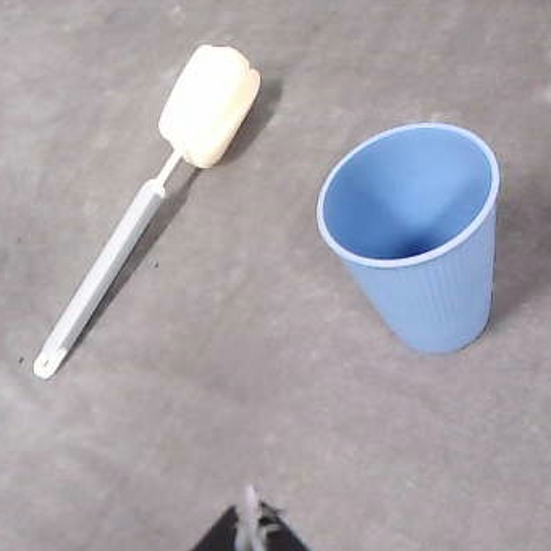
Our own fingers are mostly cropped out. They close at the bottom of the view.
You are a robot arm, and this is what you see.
To face the cup brush at (x=144, y=201) head-on, the hand should translate 7.5 centimetres to the left and 0.5 centimetres up.
In the pointing direction, the distance still to close between the jaws and the cup brush at (x=144, y=201) is 42.1 centimetres.
